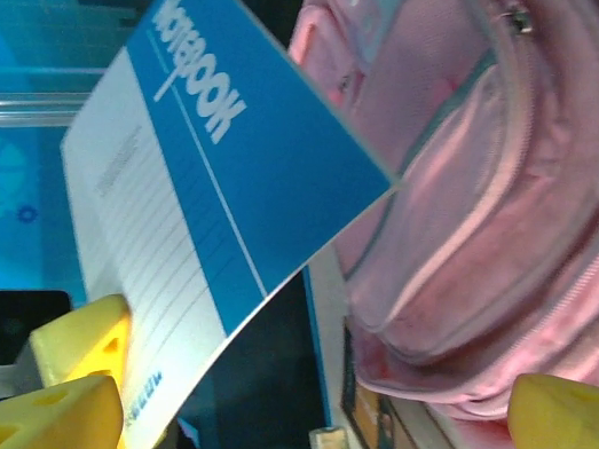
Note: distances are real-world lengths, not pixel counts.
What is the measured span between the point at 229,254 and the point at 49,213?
0.692 meters

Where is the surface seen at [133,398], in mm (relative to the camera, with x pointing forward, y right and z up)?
(158, -59, -61)

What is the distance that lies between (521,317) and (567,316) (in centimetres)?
3.6

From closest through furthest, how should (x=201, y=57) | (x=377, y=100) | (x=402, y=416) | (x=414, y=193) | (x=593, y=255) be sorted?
(x=593, y=255) < (x=201, y=57) < (x=414, y=193) < (x=377, y=100) < (x=402, y=416)

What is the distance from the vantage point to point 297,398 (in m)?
0.735

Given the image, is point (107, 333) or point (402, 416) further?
point (402, 416)

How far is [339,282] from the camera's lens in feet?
1.920

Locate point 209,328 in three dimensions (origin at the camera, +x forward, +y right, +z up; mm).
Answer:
(133, -27, -31)

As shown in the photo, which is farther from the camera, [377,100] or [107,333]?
[377,100]

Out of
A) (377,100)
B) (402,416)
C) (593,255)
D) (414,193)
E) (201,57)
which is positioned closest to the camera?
(593,255)

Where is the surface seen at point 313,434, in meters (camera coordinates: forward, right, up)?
(0.610, 0.019, -0.290)

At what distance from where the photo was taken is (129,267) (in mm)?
174

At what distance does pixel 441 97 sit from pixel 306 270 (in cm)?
56.3

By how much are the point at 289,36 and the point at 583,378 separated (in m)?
0.625

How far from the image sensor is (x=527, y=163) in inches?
7.26

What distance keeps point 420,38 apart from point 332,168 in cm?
14.7

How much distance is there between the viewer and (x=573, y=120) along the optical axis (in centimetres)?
17.1

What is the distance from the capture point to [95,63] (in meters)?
0.683

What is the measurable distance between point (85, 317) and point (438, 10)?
20.9 centimetres

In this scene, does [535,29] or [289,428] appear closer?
[535,29]

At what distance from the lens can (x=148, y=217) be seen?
17.4 cm

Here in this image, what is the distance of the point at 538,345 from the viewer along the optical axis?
0.176 meters

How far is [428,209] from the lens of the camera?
22.3cm
